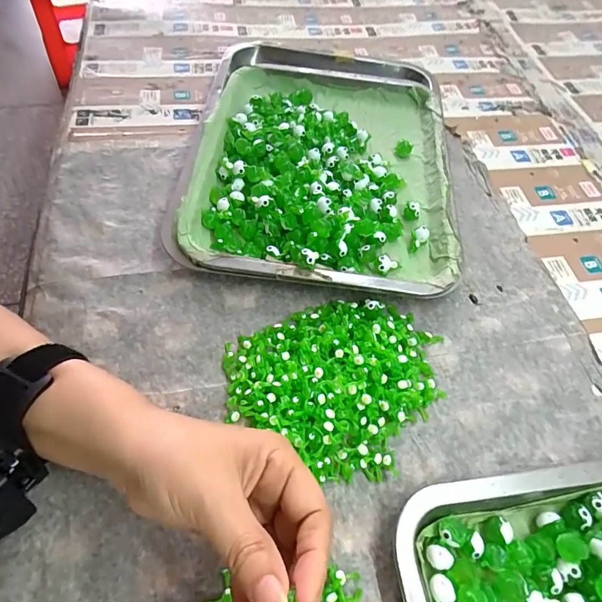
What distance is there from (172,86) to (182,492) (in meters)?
0.466

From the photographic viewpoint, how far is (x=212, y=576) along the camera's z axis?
0.788 ft

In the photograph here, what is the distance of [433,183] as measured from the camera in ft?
1.327

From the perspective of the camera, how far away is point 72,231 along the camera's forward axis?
35.3 cm

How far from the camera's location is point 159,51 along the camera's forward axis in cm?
51.4

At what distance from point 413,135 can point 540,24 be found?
0.409 m

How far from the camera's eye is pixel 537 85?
547 millimetres

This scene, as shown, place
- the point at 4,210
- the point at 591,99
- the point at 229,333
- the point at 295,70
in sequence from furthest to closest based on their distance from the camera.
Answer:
the point at 4,210
the point at 591,99
the point at 295,70
the point at 229,333

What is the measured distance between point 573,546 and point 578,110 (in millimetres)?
521

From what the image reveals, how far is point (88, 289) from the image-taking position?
325 millimetres

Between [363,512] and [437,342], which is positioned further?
[437,342]

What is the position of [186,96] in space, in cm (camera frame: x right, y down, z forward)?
(-13.7, -24.4, 47.4)

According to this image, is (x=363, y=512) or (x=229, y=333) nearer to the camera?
(x=363, y=512)

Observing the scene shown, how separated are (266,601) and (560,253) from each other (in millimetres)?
390

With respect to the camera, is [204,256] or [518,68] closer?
[204,256]

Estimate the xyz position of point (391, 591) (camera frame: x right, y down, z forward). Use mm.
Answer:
(53, 171, 242)

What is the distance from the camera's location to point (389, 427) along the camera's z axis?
0.936 feet

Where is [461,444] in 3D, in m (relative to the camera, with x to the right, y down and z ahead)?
(0.114, 0.102, 0.291)

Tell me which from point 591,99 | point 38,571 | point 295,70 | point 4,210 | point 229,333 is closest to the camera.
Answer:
point 38,571

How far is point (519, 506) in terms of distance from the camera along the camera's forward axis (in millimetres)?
263

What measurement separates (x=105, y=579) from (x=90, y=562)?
0.044ft

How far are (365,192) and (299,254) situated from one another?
10.5 cm

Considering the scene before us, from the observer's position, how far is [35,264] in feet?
1.123
